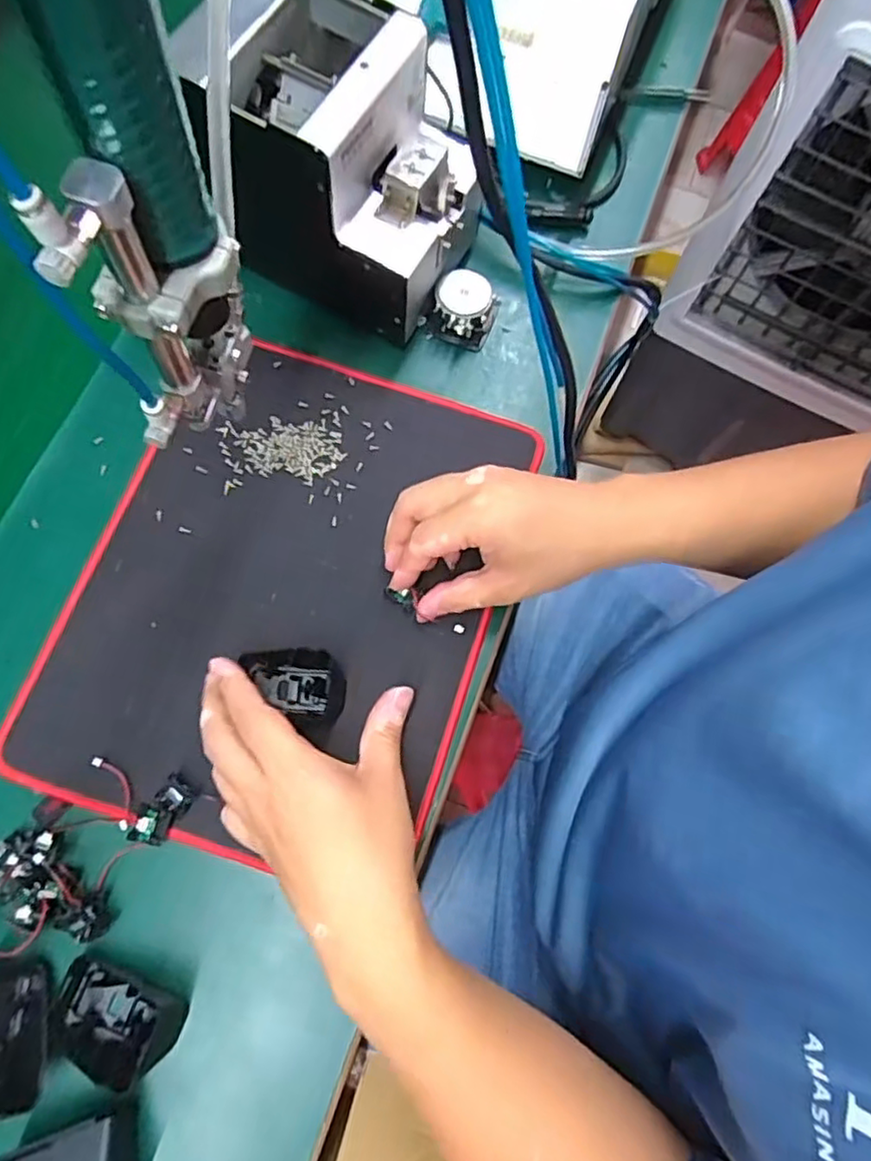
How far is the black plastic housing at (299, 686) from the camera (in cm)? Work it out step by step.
Edges: (239, 665), (343, 675)
True size ~ 6.8 cm
Size in the image = sqrt((343 - 239)**2 + (675 - 665)**2) = 104 px
Focal length ~ 650 px
Distance from the camera = focal length * true size / size in the image = 650 * 6.8 / 104 = 42.5 cm
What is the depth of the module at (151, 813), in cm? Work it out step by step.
Edges: (90, 766), (193, 788)
True size ~ 6.4 cm
Size in the image = sqrt((193 - 90)**2 + (788 - 766)**2) = 105 px
Distance from the camera = focal length * true size / size in the image = 650 * 6.4 / 105 = 39.6 cm
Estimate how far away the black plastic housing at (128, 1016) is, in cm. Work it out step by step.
Edges: (58, 991), (171, 1048)
True size ~ 7.0 cm
Size in the image = sqrt((171 - 58)**2 + (1048 - 991)**2) = 127 px
Distance from the camera = focal length * true size / size in the image = 650 * 7.0 / 127 = 35.8 cm
